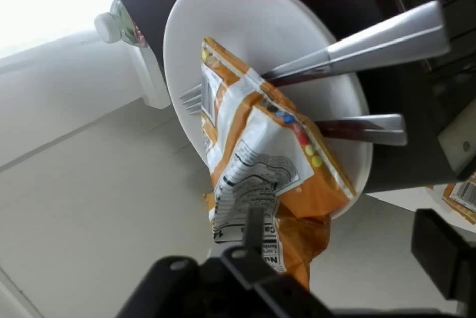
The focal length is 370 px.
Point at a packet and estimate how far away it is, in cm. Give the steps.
Location: (275, 171)
Edges: (215, 241), (288, 100)
Span in the image = sqrt((288 - 215)**2 + (241 - 100)**2) = 159 px
Real span ~ 9.6 cm
Depth = focal length * real span / span in the image = 370 * 9.6 / 159 = 22.3 cm
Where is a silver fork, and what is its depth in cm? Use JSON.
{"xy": [405, 39], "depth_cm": 14.9}
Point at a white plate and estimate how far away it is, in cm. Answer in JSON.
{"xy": [271, 31], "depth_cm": 19.9}
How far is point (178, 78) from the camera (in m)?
0.279
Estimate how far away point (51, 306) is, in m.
0.741
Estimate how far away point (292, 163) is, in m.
0.200
